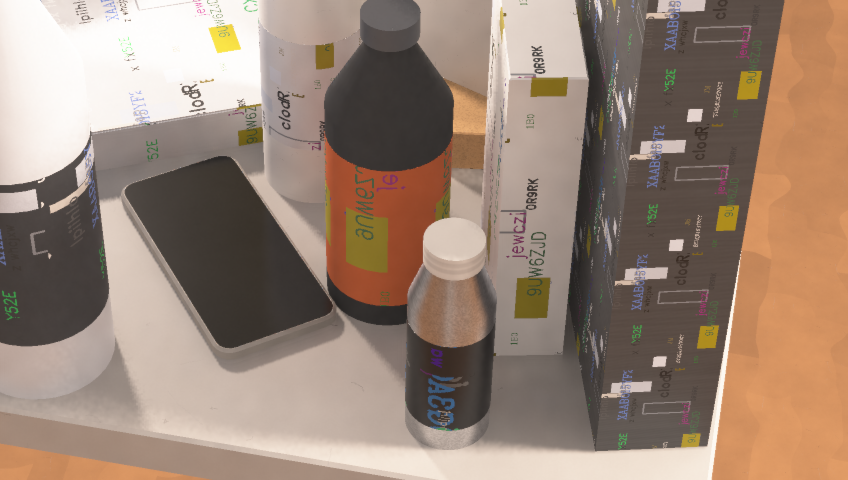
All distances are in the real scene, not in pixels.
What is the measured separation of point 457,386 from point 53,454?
4.330ft

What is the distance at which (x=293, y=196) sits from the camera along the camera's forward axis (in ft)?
3.962

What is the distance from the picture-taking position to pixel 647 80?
2.978 ft

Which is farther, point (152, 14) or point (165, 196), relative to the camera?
point (152, 14)

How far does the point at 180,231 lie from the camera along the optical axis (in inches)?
46.31

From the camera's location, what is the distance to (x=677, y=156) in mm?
939

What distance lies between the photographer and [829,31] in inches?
112.48

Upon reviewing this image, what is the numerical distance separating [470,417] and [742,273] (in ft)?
4.898

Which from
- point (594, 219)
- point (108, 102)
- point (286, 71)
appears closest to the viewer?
point (594, 219)

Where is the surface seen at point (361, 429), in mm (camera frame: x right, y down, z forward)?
(-32, 98, 1084)

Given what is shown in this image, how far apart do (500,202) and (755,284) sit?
1.492 metres

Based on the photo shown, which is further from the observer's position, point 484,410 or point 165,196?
point 165,196

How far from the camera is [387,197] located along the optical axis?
1073 mm

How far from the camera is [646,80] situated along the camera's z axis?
0.908 metres

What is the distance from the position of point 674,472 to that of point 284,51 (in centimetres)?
30.7

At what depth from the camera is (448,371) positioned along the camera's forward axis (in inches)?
40.70

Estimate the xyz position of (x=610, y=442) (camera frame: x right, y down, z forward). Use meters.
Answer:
(0.095, 0.103, 1.071)

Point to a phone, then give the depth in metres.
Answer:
(228,257), 1.162 metres
